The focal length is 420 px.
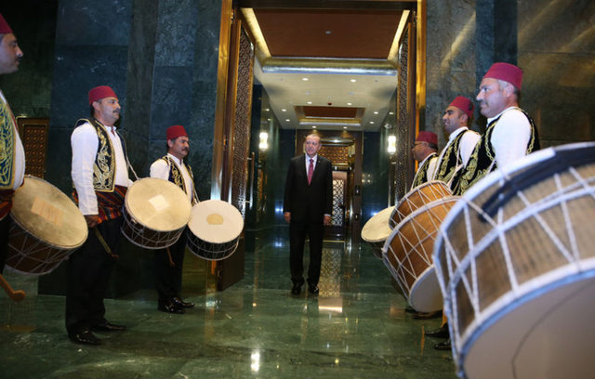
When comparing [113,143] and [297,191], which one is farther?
[297,191]

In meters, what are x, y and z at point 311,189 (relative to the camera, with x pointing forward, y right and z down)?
(4.51, 0.15, 0.00)

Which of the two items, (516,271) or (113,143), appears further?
(113,143)

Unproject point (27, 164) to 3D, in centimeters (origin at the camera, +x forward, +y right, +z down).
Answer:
(670, -427, -39)

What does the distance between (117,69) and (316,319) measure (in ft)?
9.36

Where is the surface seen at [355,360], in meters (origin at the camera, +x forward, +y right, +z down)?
(2.34, 0.32, 0.95)

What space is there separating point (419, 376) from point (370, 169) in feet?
39.4

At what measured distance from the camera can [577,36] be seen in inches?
149

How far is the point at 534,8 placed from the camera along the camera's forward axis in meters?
3.88

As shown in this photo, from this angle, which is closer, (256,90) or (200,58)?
(200,58)

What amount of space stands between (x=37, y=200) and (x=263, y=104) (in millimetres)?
8139

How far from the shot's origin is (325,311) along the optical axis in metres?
3.57

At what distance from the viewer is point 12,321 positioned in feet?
9.35

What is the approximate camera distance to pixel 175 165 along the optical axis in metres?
3.49

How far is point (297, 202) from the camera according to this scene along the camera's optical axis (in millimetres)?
4520

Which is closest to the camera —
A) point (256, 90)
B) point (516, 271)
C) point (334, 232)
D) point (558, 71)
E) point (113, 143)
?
point (516, 271)

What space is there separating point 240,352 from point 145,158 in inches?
101

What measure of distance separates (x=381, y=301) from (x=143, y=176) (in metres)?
2.67

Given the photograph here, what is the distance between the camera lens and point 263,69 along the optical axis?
8672mm

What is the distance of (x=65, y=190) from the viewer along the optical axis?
3.79 m

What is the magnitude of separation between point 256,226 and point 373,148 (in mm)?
5744

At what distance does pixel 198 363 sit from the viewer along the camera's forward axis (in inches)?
86.6

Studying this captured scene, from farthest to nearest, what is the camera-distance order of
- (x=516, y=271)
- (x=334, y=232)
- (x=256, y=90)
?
(x=334, y=232), (x=256, y=90), (x=516, y=271)
